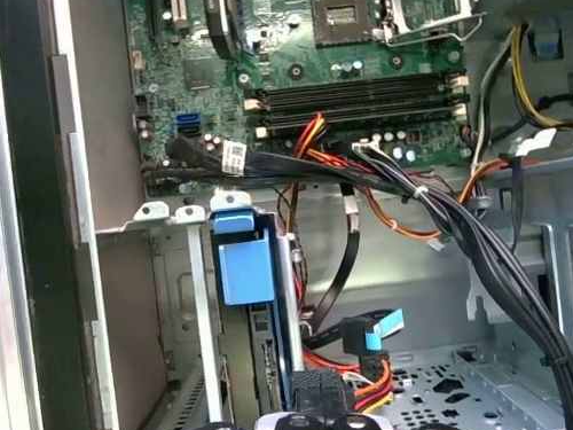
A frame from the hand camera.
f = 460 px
I want the depth gap: how far behind the surface at (x=15, y=125) is the surface at (x=106, y=245)? about 80 mm
I want the depth gap: how far behind the surface at (x=260, y=389) is the surface at (x=177, y=314)? about 146 mm
How far from the camera would you say the surface at (x=158, y=288) is? about 346 mm
depth of the surface at (x=512, y=338) about 316 mm
How far does the camera sit from the surface at (x=370, y=284)? about 353 mm
